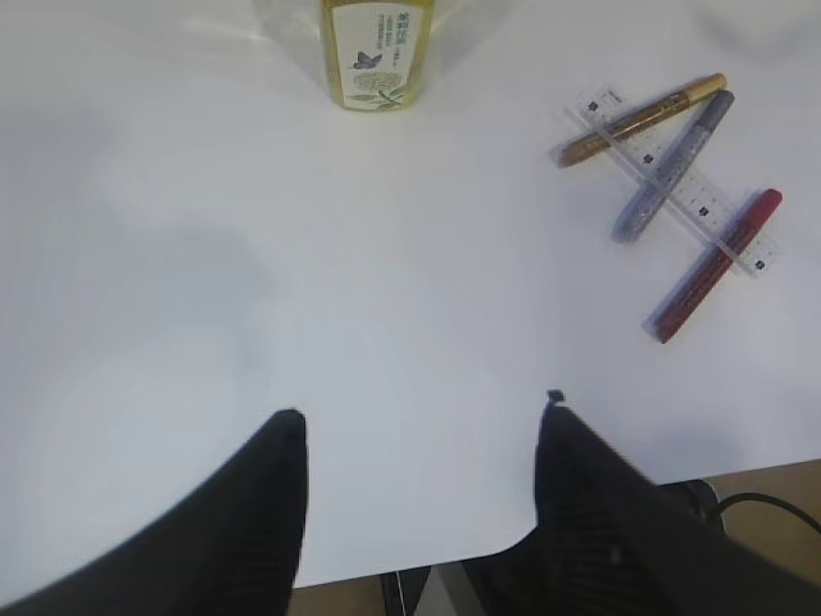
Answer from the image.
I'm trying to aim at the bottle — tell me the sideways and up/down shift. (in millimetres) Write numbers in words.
Twenty-three millimetres left and seventy-four millimetres up.
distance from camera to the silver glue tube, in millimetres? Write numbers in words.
Four hundred twenty-three millimetres.
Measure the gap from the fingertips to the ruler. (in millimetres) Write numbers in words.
Three hundred eighty millimetres.
